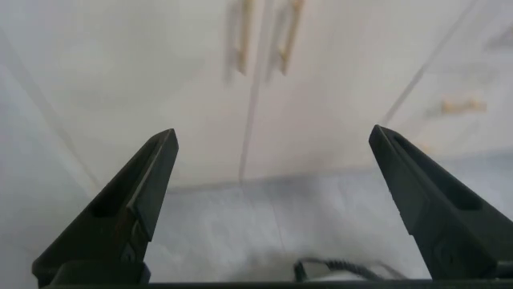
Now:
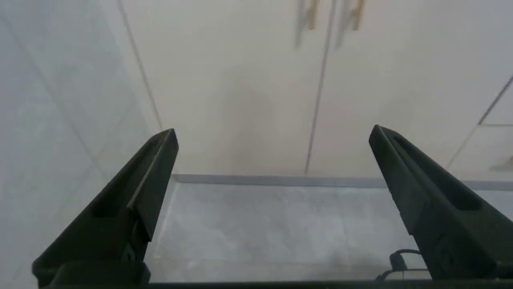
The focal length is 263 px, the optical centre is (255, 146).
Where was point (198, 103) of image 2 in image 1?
[122, 136]
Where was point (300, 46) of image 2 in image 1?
[230, 83]
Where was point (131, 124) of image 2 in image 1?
[41, 171]
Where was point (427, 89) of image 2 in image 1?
[345, 110]
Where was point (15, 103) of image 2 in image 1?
out of view
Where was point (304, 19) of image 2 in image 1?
[234, 60]
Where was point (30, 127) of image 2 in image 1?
out of view
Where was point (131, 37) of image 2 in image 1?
[22, 78]
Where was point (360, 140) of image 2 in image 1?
[289, 151]
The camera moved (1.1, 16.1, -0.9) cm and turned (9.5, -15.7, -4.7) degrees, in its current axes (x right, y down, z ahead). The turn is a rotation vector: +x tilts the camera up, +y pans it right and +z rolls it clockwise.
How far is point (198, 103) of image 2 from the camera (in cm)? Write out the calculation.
Match in image 1: (122, 136)
Lens distortion: small
With the camera's turn undone = (122, 136) rotated by (-9.5, 15.7, 4.7) degrees = (202, 172)
Disparity in y = 172 - 103 = 69 px
Pixels from centre = 172 - 146 = 26 px
Depth = (focal length * move down - pixels from centre * move ahead) / disparity = (263 * 16.1 - 26 * (-0.9)) / 69 = (4234.3 - (-23.4)) / 69 = 4257.7 / 69 = 61.7 cm
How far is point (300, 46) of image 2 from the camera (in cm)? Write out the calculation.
Match in image 1: (230, 83)
Lens distortion: small
With the camera's turn undone = (230, 83) rotated by (-9.5, 15.7, 4.7) degrees = (306, 129)
Disparity in y = 129 - 46 = 83 px
Pixels from centre = 129 - 146 = -17 px
Depth = (focal length * move down - pixels from centre * move ahead) / disparity = (263 * 16.1 - (-17) * (-0.9)) / 83 = (4234.3 - 15.3) / 83 = 4219 / 83 = 50.8 cm
